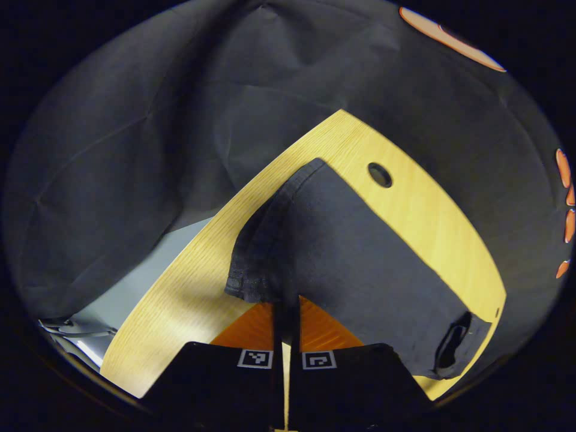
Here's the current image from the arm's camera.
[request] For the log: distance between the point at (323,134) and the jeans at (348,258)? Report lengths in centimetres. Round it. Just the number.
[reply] 19
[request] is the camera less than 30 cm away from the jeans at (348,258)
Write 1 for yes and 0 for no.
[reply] 1
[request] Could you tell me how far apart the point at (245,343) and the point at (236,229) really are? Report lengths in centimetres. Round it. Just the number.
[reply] 11
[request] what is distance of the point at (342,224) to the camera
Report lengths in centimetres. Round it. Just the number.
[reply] 18
